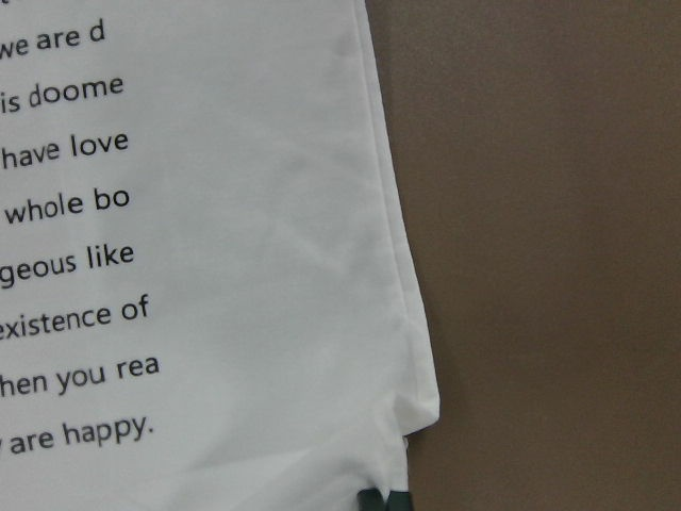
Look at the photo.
**Question:** The point at 515,18 — depth in cm?
**Answer:** 19.6

**Question:** What's the depth of the point at 88,429 in this frame in cm?
**Answer:** 19.2

**Question:** Checking: how far is the point at 77,64 from my camera right now in cm?
**Answer:** 19.7

**Question:** What depth would a depth sensor at the camera report for the point at 27,99 in cm?
**Answer:** 19.7

**Question:** Report the depth value at the point at 441,318. Give it in cm.
**Answer:** 19.2

**Question:** Tell me the distance from the camera to the point at 185,305. Give it in cm.
**Answer:** 19.3

**Question:** From this vantage point, how far off is the point at 168,116 in cm?
**Answer:** 19.5

